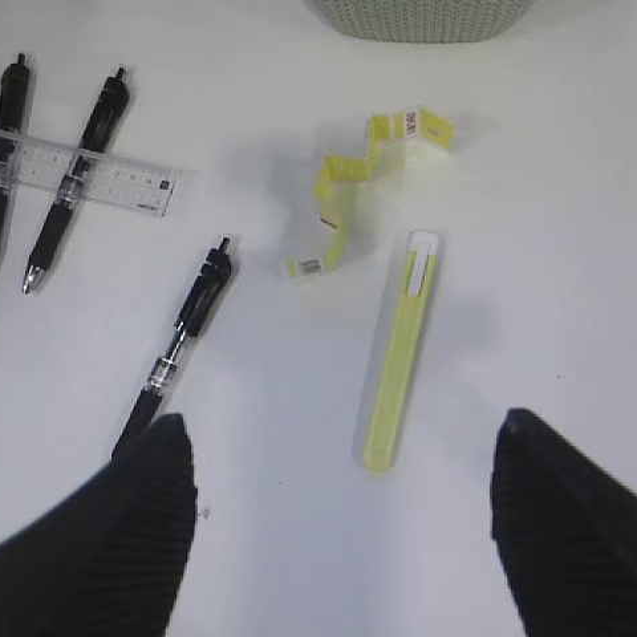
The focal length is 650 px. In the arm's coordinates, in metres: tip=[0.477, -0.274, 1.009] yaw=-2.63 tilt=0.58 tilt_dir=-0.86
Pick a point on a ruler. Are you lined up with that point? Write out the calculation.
Ruler: at (132, 185)
Where the gripper would land: (384, 399)
Error right in the picture ≈ -0.143 m
Error up in the picture ≈ 0.123 m
Picture right, in the arm's axes = (cos(yaw), sin(yaw)) = (cos(-2.63), sin(-2.63)) = (-0.872, -0.490)
Picture up, in the arm's axes = (-sin(yaw), cos(yaw)) = (0.490, -0.872)
Move = error right · picture right + error up · picture up = -0.143 · (-0.872, -0.490) + 0.123 · (0.490, -0.872) = (0.185, -0.037) m
New position = tip + move = (0.477, -0.274) + (0.185, -0.037) = (0.662, -0.311) m
Length of the move = √(0.185² + (-0.037)²) = 0.189 m
Lined up (within 0.02 m)? 0.189 ≥ 0.02, so no
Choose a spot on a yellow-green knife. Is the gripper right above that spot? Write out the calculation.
Yellow-green knife: at (420, 264)
Where the gripper would land: (384, 399)
Error right in the picture ≈ 0.020 m
Error up in the picture ≈ 0.071 m
Picture right, in the arm's axes = (cos(yaw), sin(yaw)) = (cos(-2.63), sin(-2.63)) = (-0.872, -0.490)
Picture up, in the arm's axes = (-sin(yaw), cos(yaw)) = (0.490, -0.872)
Move = error right · picture right + error up · picture up = 0.020 · (-0.872, -0.490) + 0.071 · (0.490, -0.872) = (0.017, -0.072) m
New position = tip + move = (0.477, -0.274) + (0.017, -0.072) = (0.494, -0.346) m
Length of the move = √(0.017² + (-0.072)²) = 0.074 m
Lined up (within 0.02 m)? 0.074 ≥ 0.02, so no
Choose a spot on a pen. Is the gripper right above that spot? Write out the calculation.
Pen: at (113, 98)
Where the gripper would land: (384, 399)
Error right in the picture ≈ -0.160 m
Error up in the picture ≈ 0.179 m
Picture right, in the arm's axes = (cos(yaw), sin(yaw)) = (cos(-2.63), sin(-2.63)) = (-0.872, -0.490)
Picture up, in the arm's axes = (-sin(yaw), cos(yaw)) = (0.490, -0.872)
Move = error right · picture right + error up · picture up = -0.160 · (-0.872, -0.490) + 0.179 · (0.490, -0.872) = (0.227, -0.078) m
New position = tip + move = (0.477, -0.274) + (0.227, -0.078) = (0.704, -0.352) m
Length of the move = √(0.227² + (-0.078)²) = 0.240 m
Lined up (within 0.02 m)? 0.240 ≥ 0.02, so no
